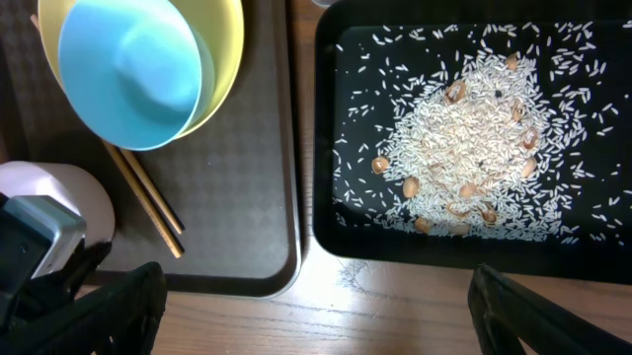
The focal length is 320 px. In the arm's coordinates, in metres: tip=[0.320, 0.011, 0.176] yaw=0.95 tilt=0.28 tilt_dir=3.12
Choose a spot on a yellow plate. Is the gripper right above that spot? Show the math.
Yellow plate: pixel (213, 16)
Spot straight below the gripper: (349, 175)
Error right in the image ≈ -0.116 m
Error up in the image ≈ 0.131 m
Image right, in the arm's axes = (cos(yaw), sin(yaw)) = (cos(0.95), sin(0.95)) = (0.582, 0.813)
Image up, in the arm's axes = (-sin(yaw), cos(yaw)) = (-0.813, 0.582)
Move = error right * image right + error up * image up = -0.116 * (0.582, 0.813) + 0.131 * (-0.813, 0.582) = (-0.174, -0.018) m
Target = tip + move = (0.320, 0.011) + (-0.174, -0.018) = (0.146, -0.007) m
Length of the move = sqrt((-0.174)^2 + (-0.018)^2) = 0.175 m
Lined up (within 0.02 m)? 0.175 >= 0.02, so no
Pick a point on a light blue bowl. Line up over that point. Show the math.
Light blue bowl: pixel (130, 64)
Spot straight below the gripper: (349, 175)
Error right in the image ≈ -0.194 m
Error up in the image ≈ 0.094 m
Image right, in the arm's axes = (cos(yaw), sin(yaw)) = (cos(0.95), sin(0.95)) = (0.582, 0.813)
Image up, in the arm's axes = (-sin(yaw), cos(yaw)) = (-0.813, 0.582)
Move = error right * image right + error up * image up = -0.194 * (0.582, 0.813) + 0.094 * (-0.813, 0.582) = (-0.189, -0.103) m
Target = tip + move = (0.320, 0.011) + (-0.189, -0.103) = (0.131, -0.092) m
Length of the move = sqrt((-0.189)^2 + (-0.103)^2) = 0.215 m
Lined up to begin with (within 0.02 m)? 0.215 >= 0.02, so no
